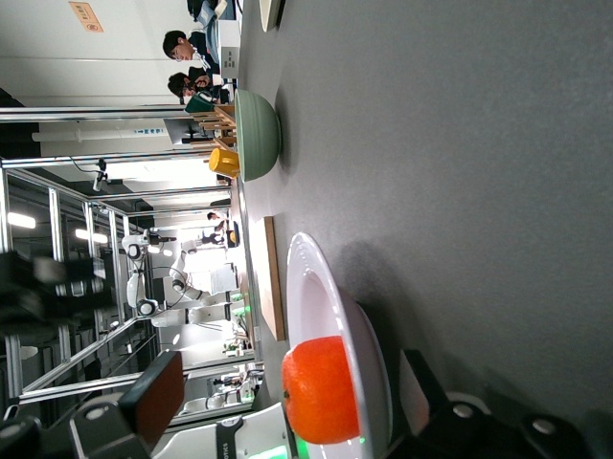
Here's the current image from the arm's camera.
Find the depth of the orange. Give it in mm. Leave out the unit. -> 215
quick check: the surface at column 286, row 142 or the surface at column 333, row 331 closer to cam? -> surface at column 333, row 331
